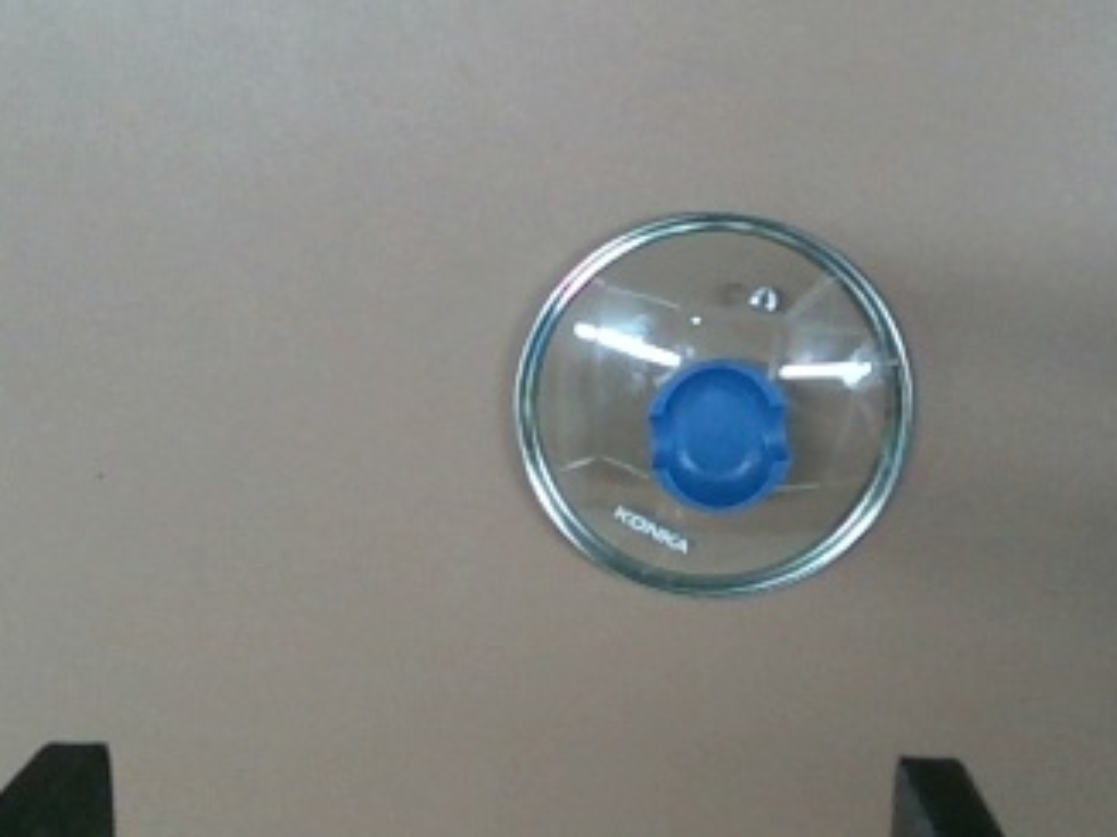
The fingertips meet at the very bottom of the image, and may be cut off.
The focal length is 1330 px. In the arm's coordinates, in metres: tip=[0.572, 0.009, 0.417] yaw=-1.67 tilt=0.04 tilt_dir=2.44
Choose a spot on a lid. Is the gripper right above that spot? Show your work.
Lid: at (712, 401)
Going straight down, the gripper lands at: (586, 358)
Gap right in the picture ≈ 0.051 m
Gap up in the picture ≈ -0.010 m
Picture right, in the arm's axes = (cos(yaw), sin(yaw)) = (cos(-1.67), sin(-1.67)) = (-0.099, -0.995)
Picture up, in the arm's axes = (-sin(yaw), cos(yaw)) = (0.995, -0.099)
Move = gap right × picture right + gap up × picture up = 0.051 × (-0.099, -0.995) + (-0.010) × (0.995, -0.099) = (-0.015, -0.050) m
Target = tip + move = (0.572, 0.009) + (-0.015, -0.050) = (0.557, -0.041) m
Distance to move = √((-0.015)² + (-0.050)²) = 0.052 m
Lined up (within 0.02 m)? 0.052 ≥ 0.02, so no
